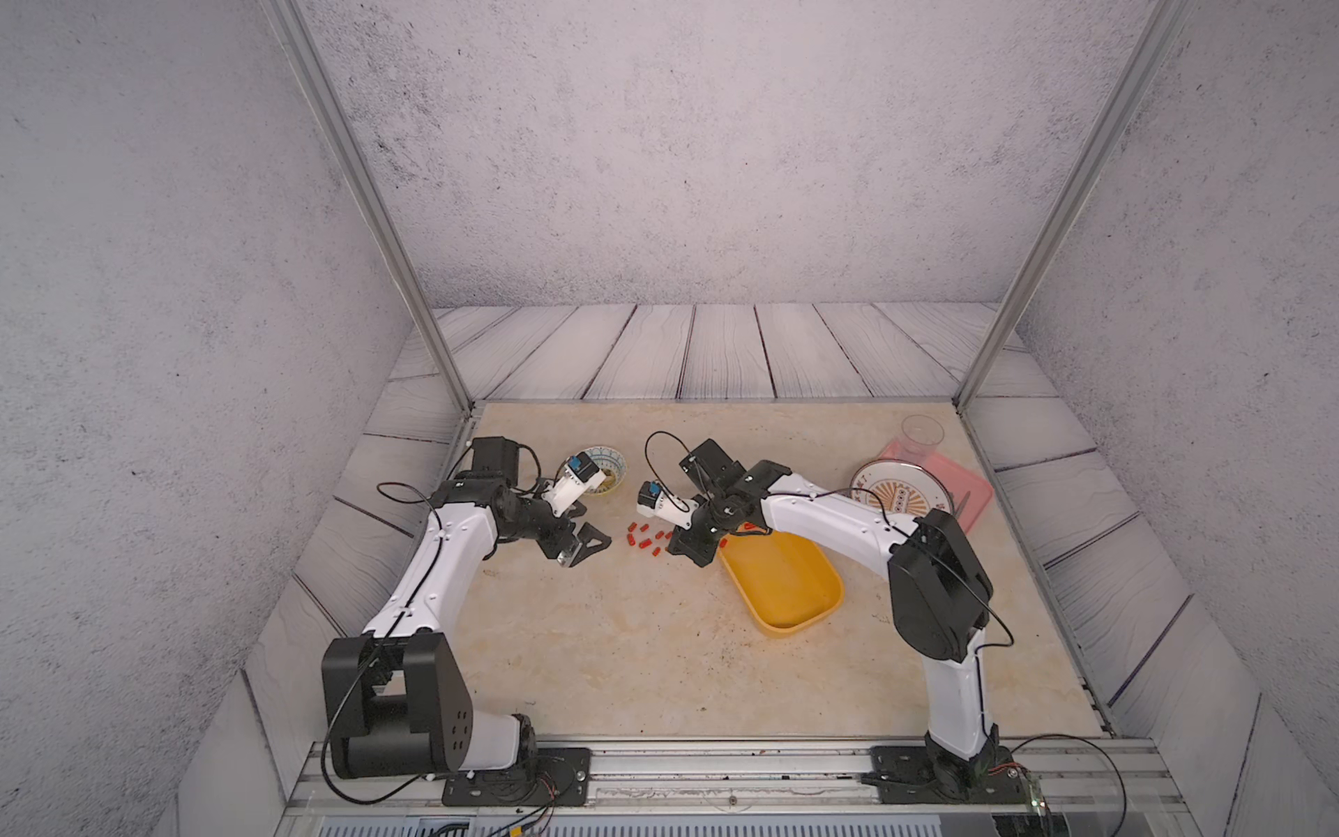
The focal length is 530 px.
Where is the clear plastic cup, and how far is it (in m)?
(923, 436), 1.103 m
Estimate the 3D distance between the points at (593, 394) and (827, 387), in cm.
55.8
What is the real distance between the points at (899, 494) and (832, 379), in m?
0.325
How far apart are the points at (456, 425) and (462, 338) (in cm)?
23.2
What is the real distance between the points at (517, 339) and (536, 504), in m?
0.541
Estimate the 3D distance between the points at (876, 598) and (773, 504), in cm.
42.3
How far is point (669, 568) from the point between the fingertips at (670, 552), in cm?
10.0
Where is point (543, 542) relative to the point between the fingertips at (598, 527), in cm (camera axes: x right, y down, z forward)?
-6.6, 0.8, -7.9
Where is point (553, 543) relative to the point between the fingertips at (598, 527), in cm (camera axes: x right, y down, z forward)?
-4.8, 0.6, -9.5
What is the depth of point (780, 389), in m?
1.254
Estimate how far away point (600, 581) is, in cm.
94.9
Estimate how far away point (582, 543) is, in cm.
73.4
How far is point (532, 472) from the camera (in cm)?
73.5
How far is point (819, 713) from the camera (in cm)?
80.6
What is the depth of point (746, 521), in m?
0.674
